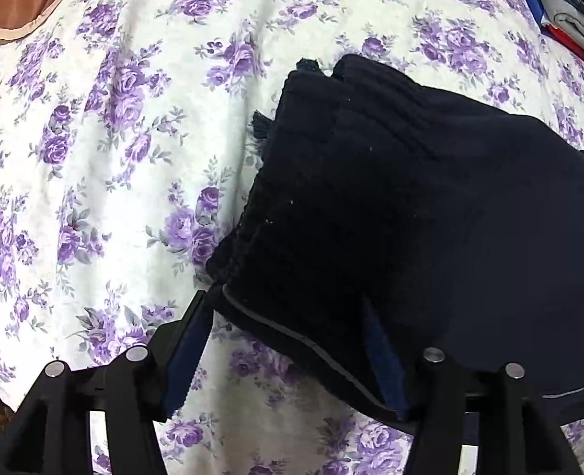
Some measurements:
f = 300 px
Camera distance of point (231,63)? From the viewpoint of this photo, point (231,63) is 0.153 m away.
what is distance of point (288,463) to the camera Seen from the camera, point (288,463) lies at a depth of 0.143 m.
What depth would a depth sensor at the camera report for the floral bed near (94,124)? Seen from the camera, the floral bed near (94,124) lies at a depth of 0.146 m.
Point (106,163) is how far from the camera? Relative to the camera, point (106,163) sits at a depth of 0.147 m.
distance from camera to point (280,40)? Point (280,40) lies at roughly 0.159 m from the camera.
